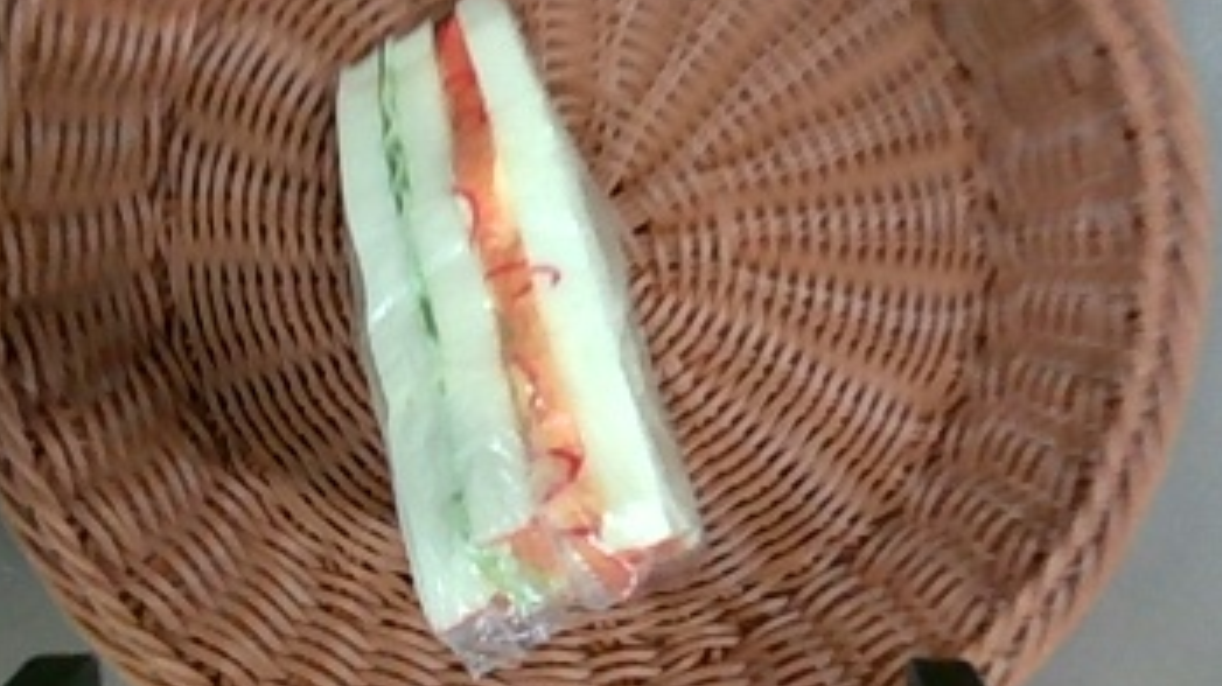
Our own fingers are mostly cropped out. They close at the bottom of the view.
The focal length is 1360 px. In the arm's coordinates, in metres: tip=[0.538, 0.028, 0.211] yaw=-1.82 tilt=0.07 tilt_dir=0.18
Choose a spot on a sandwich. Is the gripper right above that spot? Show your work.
Sandwich: at (502, 348)
Going straight down, the gripper lands at: (561, 478)
Offset right in the picture ~ -0.012 m
Offset up in the picture ~ 0.021 m
Picture right, in the arm's axes = (cos(yaw), sin(yaw)) = (cos(-1.82), sin(-1.82)) = (-0.247, -0.969)
Picture up, in the arm's axes = (-sin(yaw), cos(yaw)) = (0.969, -0.247)
Move = offset right * picture right + offset up * picture up = -0.012 * (-0.247, -0.969) + 0.021 * (0.969, -0.247) = (0.023, 0.006) m
New position = tip + move = (0.538, 0.028) + (0.023, 0.006) = (0.561, 0.034) m
Length of the move = sqrt(0.023**2 + 0.006**2) = 0.024 m
Lined up (within 0.02 m)? 0.024 >= 0.02, so no
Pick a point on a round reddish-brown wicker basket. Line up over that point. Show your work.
Round reddish-brown wicker basket: at (884, 85)
Going straight down, the gripper lands at: (561, 478)
Offset right in the picture ~ 0.076 m
Offset up in the picture ~ 0.073 m
Picture right, in the arm's axes = (cos(yaw), sin(yaw)) = (cos(-1.82), sin(-1.82)) = (-0.247, -0.969)
Picture up, in the arm's axes = (-sin(yaw), cos(yaw)) = (0.969, -0.247)
Move = offset right * picture right + offset up * picture up = 0.076 * (-0.247, -0.969) + 0.073 * (0.969, -0.247) = (0.052, -0.092) m
New position = tip + move = (0.538, 0.028) + (0.052, -0.092) = (0.590, -0.064) m
Length of the move = sqrt(0.052**2 + (-0.092)**2) = 0.106 m
Lined up to begin with (within 0.02 m)? 0.106 >= 0.02, so no
